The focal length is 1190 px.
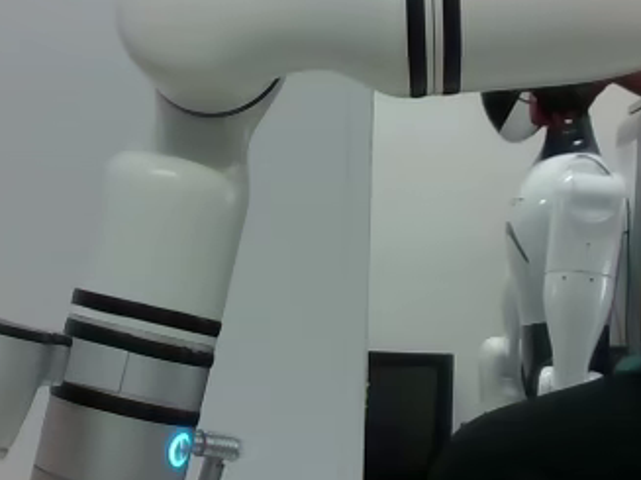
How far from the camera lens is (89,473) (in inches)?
18.92

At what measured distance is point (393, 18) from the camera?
0.469m

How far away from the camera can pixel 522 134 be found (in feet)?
7.186

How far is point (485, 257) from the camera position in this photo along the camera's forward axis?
2.835 metres

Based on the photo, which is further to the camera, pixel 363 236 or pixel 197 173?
pixel 363 236

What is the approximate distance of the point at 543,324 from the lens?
2.072 m

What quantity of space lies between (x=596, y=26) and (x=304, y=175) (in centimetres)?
36.8

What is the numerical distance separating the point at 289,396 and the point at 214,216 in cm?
33.4

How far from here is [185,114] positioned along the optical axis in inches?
19.97

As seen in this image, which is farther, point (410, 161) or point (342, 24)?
point (410, 161)

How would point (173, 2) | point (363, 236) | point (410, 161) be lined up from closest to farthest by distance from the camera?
point (173, 2) < point (363, 236) < point (410, 161)

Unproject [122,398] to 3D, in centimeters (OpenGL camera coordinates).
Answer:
(-8.1, -6.5, -48.2)

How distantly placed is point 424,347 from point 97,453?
2391 millimetres

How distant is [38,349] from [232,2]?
0.515 feet

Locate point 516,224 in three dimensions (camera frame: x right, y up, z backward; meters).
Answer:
(0.342, 0.027, -2.158)

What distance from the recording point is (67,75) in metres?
0.822

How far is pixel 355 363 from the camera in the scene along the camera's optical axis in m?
0.812

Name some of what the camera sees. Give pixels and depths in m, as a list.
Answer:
- seated person (638, 471): 1.225 m
